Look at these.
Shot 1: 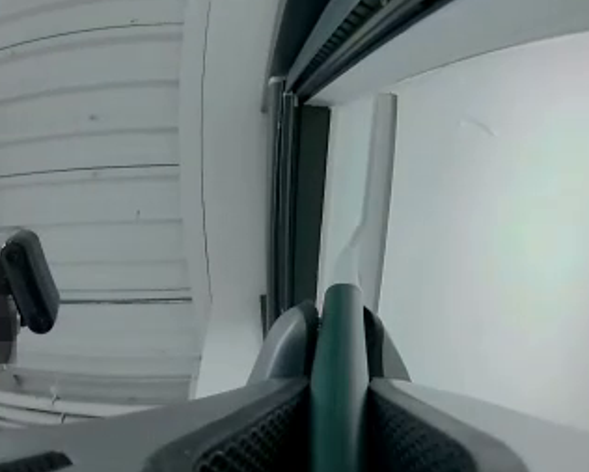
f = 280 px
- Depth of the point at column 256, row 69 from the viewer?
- approximately 1.11 m
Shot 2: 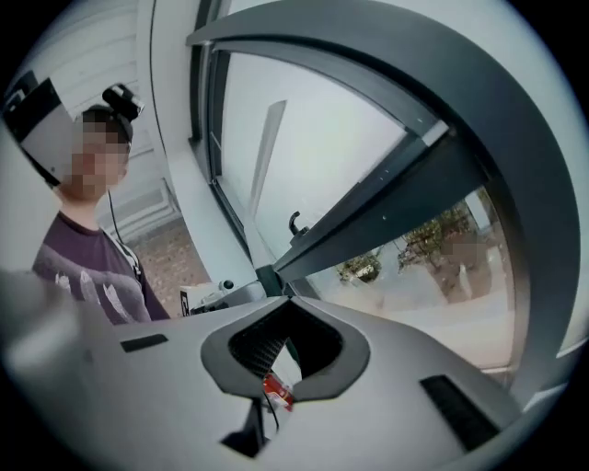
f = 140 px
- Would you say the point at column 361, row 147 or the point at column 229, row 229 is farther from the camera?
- the point at column 229, row 229
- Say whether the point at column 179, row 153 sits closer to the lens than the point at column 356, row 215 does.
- no
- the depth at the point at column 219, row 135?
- approximately 0.64 m
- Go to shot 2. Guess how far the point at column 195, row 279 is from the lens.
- approximately 1.54 m
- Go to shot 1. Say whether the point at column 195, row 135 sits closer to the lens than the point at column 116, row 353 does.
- yes
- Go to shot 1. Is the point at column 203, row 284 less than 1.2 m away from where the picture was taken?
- no
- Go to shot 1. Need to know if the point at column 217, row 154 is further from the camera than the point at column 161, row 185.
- no
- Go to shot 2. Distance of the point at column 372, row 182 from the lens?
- approximately 0.18 m
